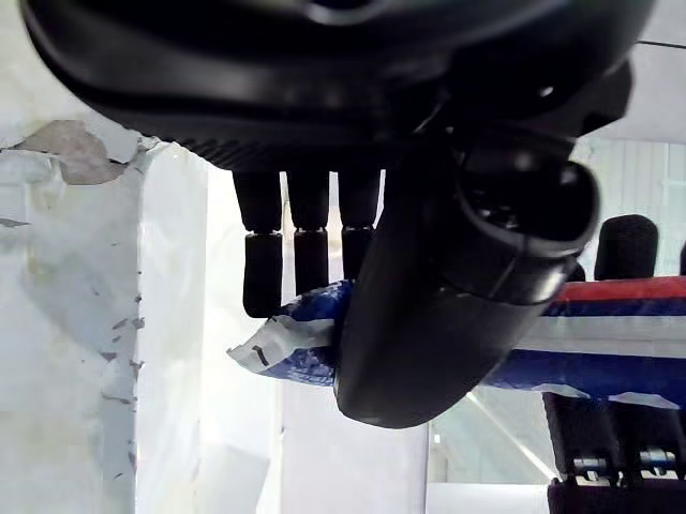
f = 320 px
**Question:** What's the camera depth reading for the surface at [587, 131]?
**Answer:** 54 mm

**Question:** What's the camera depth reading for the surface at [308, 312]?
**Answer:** 103 mm

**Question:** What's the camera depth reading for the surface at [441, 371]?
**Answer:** 69 mm

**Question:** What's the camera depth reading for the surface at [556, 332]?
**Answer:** 87 mm

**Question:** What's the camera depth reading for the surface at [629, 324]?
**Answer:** 82 mm

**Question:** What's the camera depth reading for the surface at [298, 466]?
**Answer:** 652 mm

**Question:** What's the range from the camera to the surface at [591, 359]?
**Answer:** 86 mm

